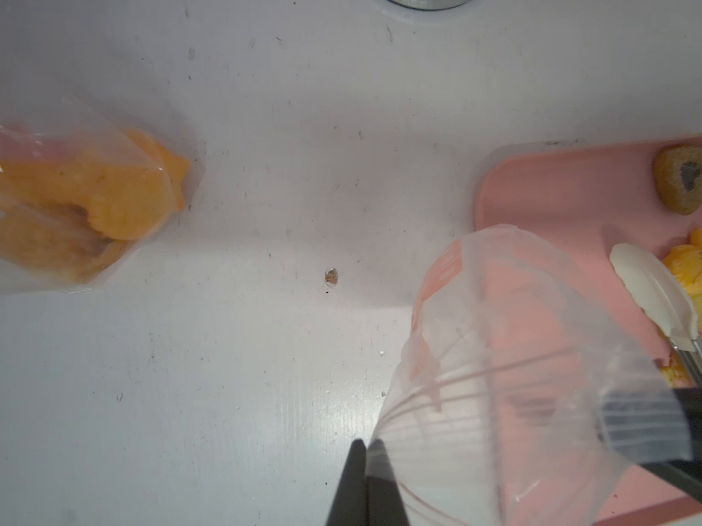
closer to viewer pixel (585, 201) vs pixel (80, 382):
Pixel (80, 382).
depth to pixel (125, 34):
20.3 cm.
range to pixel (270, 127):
21.5 cm.
